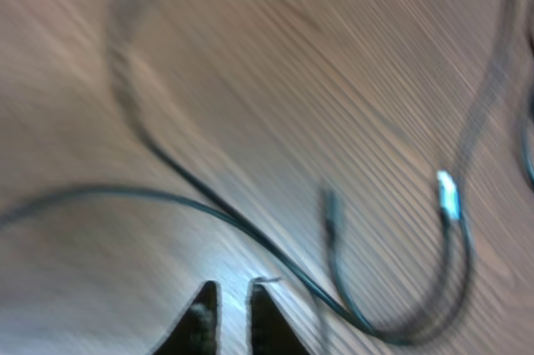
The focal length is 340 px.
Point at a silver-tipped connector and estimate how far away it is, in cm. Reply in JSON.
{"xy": [448, 191], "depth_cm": 26.4}
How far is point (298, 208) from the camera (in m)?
0.228
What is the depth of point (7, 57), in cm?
19.0
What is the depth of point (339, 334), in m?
0.227
